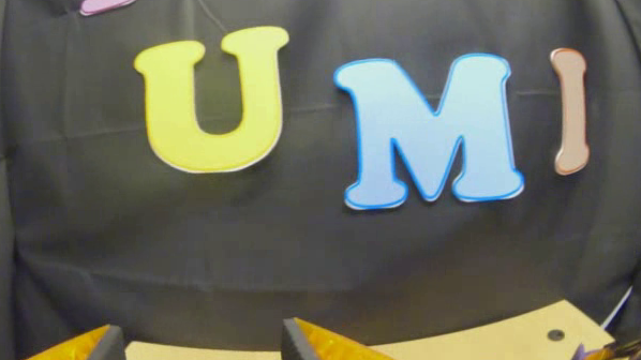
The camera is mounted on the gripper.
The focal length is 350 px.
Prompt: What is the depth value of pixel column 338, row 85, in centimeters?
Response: ~73.1 centimeters

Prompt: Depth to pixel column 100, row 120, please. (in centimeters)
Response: ~74.4 centimeters

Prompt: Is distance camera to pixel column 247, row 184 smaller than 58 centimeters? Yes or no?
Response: No

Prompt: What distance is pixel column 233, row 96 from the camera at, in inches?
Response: ~29.6 inches

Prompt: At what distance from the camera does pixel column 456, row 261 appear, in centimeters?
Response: ~72.2 centimeters

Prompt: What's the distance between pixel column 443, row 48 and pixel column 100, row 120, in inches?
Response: ~35.5 inches

